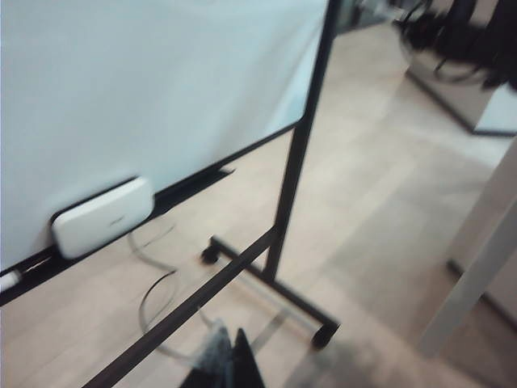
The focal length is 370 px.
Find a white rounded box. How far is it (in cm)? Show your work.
Position in the image: (102, 215)
Opposite edges: (94, 197), (115, 239)
Size in pixels = sqrt((115 - 94)^2 + (239 - 197)^2) = 47 px
Actual size: about 6.2 cm
Distance = focal length * actual size / size in pixels = 370 * 6.2 / 47 = 48.8 cm
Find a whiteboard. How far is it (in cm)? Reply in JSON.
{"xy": [145, 82], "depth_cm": 44.7}
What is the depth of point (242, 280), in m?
1.311
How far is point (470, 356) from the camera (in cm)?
118.0
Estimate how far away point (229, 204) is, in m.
1.651
